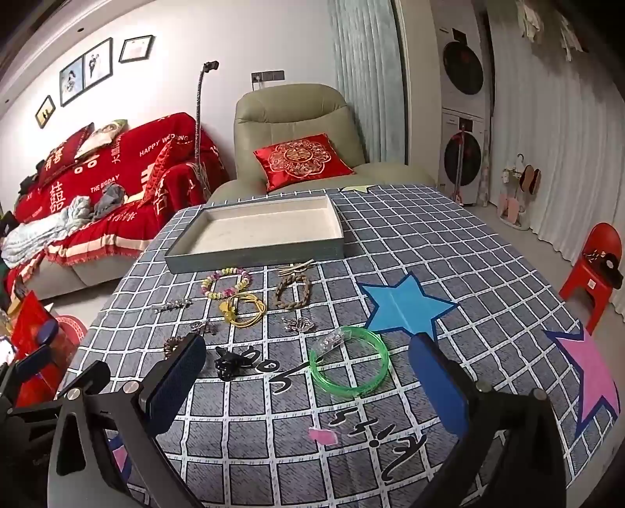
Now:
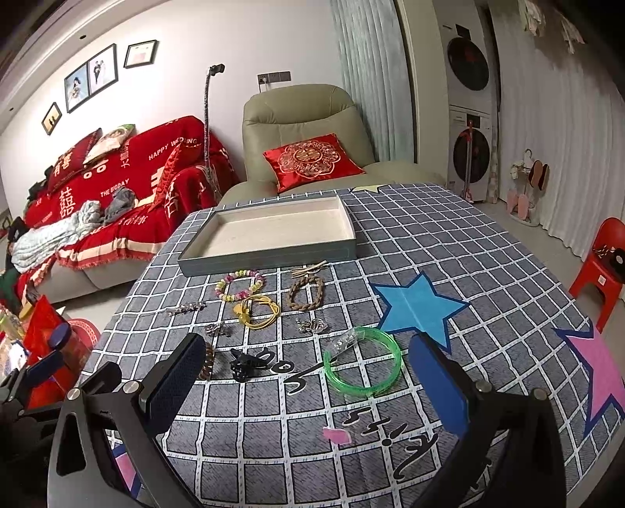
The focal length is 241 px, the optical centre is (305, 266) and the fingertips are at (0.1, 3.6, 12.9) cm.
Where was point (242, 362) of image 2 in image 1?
[227, 361]
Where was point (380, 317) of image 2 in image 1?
[367, 316]
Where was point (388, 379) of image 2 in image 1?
[375, 379]
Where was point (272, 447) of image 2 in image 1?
[257, 447]
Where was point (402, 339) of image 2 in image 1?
[389, 339]
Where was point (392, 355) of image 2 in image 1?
[379, 356]
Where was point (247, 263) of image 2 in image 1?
[234, 261]
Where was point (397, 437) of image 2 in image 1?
[385, 438]
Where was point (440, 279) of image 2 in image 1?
[429, 280]
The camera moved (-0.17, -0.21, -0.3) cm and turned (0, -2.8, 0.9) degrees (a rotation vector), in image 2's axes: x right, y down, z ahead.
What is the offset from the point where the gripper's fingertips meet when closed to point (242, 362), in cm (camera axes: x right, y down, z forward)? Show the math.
Match in image 1: (227, 361)
Lens distortion: small
With the camera's turn undone = (227, 361) rotated by (0, 2.8, -0.9) degrees = (241, 361)
Shift in x = 241 - 242 = -1 px, too small to triangulate
Estimated depth ≈ 21.4 cm
Right of the camera ≈ -6.1 cm
Down from the camera ≈ 9.3 cm
From the fingertips = (right, down, depth) - fingertips = (-6.1, 9.3, 21.4) - (0.1, 3.6, 12.9) = (-6.2, 5.7, 8.5) cm
Would the fingertips close on that exact spot? no
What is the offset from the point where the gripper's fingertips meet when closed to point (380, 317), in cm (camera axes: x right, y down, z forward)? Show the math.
Match in image 1: (367, 316)
Lens distortion: small
With the camera's turn undone = (367, 316) rotated by (0, 2.8, -0.9) degrees = (381, 316)
Shift in x = 381 - 380 = 1 px, too small to triangulate
Estimated depth ≈ 26.0 cm
Right of the camera ≈ 8.4 cm
Down from the camera ≈ 5.7 cm
From the fingertips = (right, down, depth) - fingertips = (8.4, 5.7, 26.0) - (0.1, 3.6, 12.9) = (8.3, 2.1, 13.1) cm
Would the fingertips close on that exact spot? no
